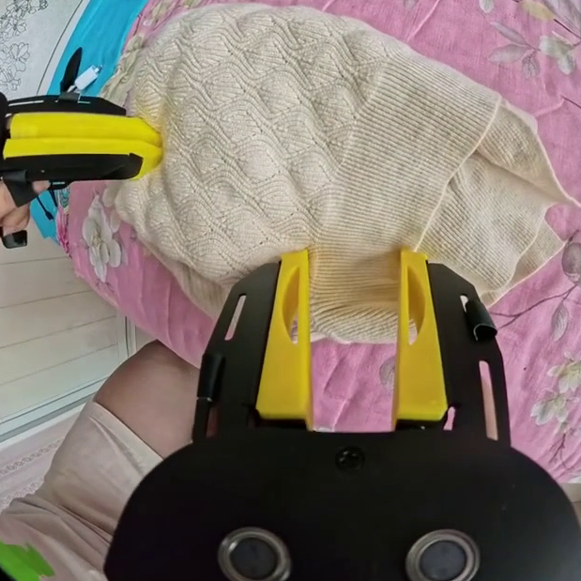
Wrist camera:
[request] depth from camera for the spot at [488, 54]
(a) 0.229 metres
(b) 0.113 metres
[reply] b
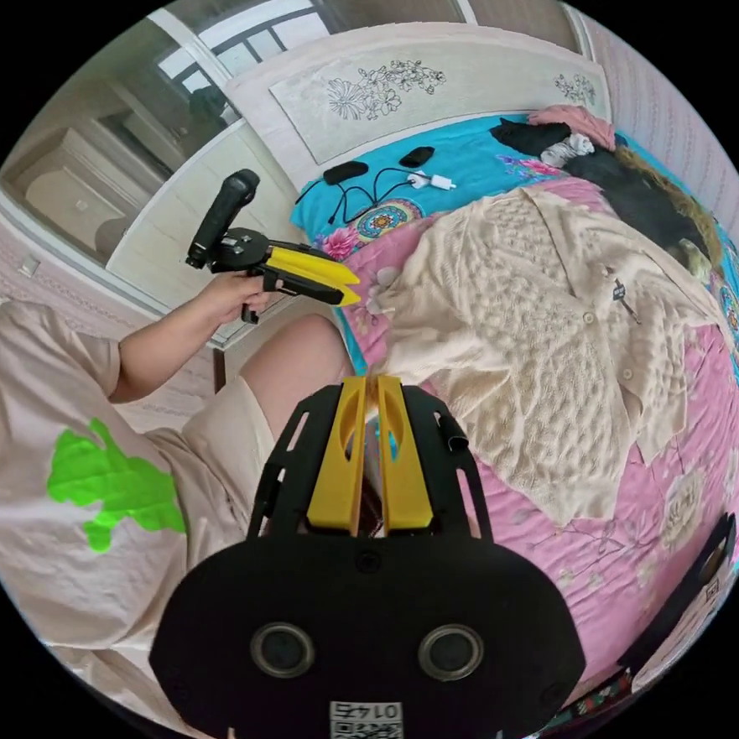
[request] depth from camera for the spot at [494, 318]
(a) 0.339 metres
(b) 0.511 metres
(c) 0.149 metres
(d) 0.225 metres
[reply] a
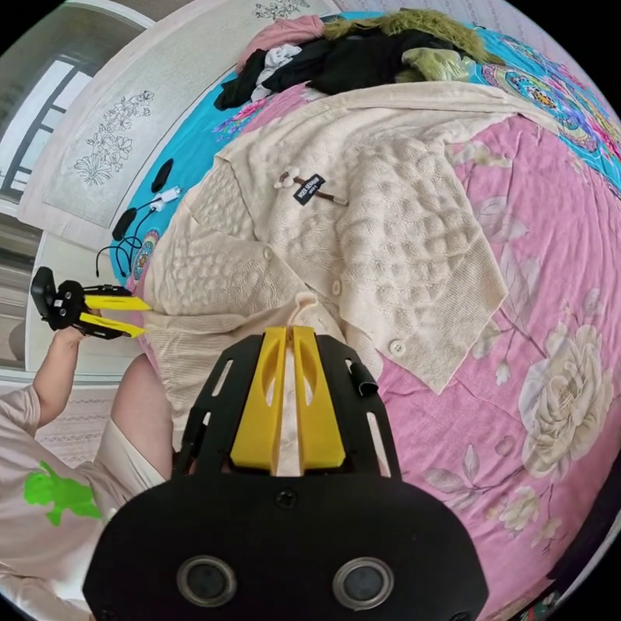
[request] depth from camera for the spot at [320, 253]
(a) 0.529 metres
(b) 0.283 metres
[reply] b
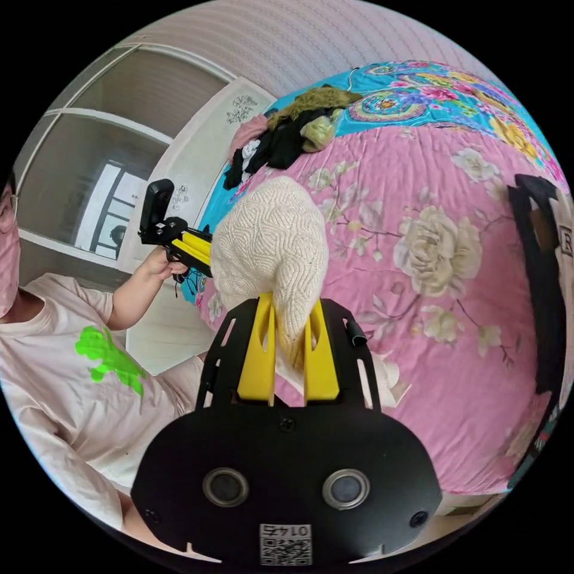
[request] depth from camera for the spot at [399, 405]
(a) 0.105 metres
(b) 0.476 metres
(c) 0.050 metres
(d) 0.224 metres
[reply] d
